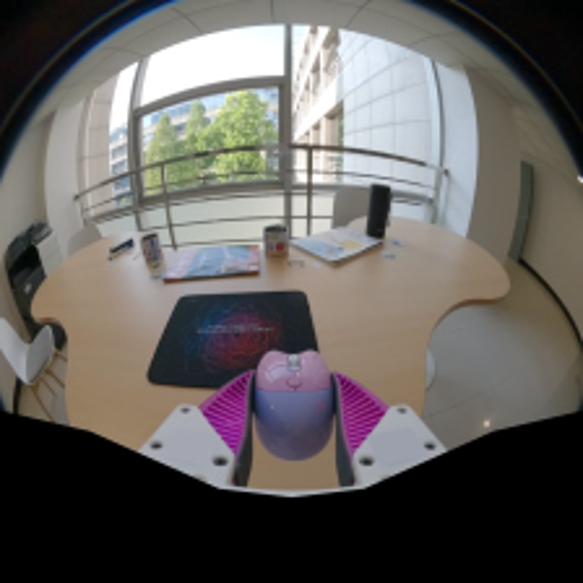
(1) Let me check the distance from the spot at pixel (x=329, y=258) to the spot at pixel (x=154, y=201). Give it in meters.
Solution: 2.020 m or so.
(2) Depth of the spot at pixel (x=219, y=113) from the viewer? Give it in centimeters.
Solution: Roughly 140.3 cm from the viewpoint.
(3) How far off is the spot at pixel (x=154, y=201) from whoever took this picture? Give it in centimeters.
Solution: Around 181.2 cm.
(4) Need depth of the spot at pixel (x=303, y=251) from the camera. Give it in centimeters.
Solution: Somewhere near 71.8 cm.
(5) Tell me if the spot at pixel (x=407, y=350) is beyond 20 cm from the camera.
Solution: Yes
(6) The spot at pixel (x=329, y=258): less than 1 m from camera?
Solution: Yes
